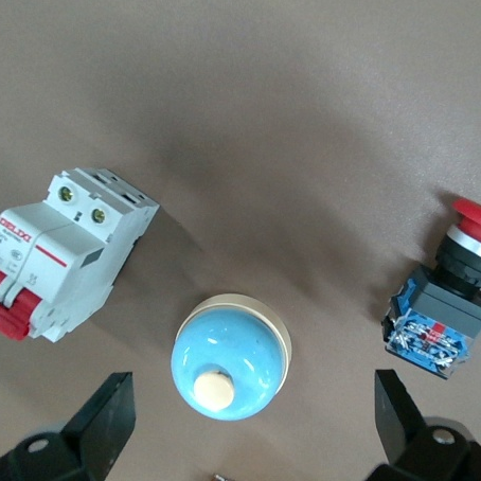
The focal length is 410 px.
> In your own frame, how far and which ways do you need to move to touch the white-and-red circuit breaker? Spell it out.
Left by eight centimetres; up by five centimetres; forward by one centimetre
